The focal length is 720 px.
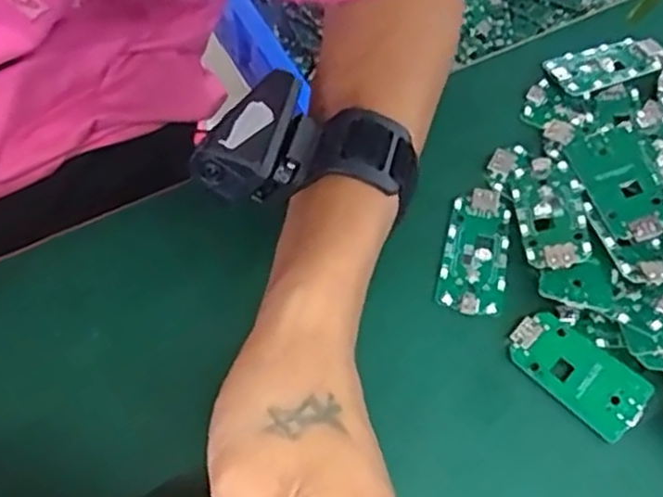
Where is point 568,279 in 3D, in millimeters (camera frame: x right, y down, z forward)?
(108, 14, 328)

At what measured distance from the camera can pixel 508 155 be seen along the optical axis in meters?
0.367

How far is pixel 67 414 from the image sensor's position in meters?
0.320

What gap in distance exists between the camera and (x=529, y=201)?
0.352 m

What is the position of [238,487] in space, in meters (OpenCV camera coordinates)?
(-0.029, 0.075, 0.226)

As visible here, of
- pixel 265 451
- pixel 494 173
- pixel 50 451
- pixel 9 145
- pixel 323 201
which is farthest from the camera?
pixel 9 145

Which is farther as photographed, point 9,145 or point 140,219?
point 9,145

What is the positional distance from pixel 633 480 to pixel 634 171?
0.465 feet

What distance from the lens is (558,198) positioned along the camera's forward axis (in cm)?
34.7

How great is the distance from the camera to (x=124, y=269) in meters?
0.330

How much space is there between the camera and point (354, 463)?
0.765 feet

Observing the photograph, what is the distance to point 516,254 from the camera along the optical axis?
34.9cm

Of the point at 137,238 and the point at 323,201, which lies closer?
the point at 323,201

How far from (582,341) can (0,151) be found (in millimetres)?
338

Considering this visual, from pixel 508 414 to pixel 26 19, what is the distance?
0.308m

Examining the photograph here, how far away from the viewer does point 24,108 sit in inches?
16.83

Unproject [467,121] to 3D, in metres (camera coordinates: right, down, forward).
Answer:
(0.072, -0.067, 0.381)

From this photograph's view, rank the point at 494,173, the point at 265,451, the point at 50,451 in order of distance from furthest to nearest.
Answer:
the point at 494,173 > the point at 50,451 > the point at 265,451

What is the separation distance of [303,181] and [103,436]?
0.475 ft

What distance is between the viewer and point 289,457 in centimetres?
22.9

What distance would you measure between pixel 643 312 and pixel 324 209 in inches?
6.12

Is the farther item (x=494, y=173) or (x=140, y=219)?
(x=494, y=173)

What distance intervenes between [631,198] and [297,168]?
0.533 feet
